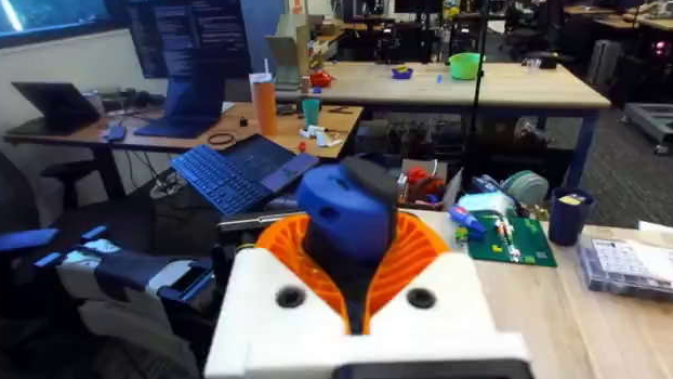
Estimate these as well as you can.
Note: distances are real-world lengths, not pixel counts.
The direct distance between point (199, 249) and point (201, 136) works out to 0.9 metres.
Point (562, 234) lies at roughly 0.8 metres from the camera.
Comparing point (511, 250) with point (199, 249), the nearer to the camera is point (511, 250).
Judging by eye, point (201, 136) is 1.7 metres from the camera.
Point (318, 91) lies at roughly 2.3 metres from the camera.
Of point (246, 106) and point (229, 63), the one with the larger depth is point (246, 106).
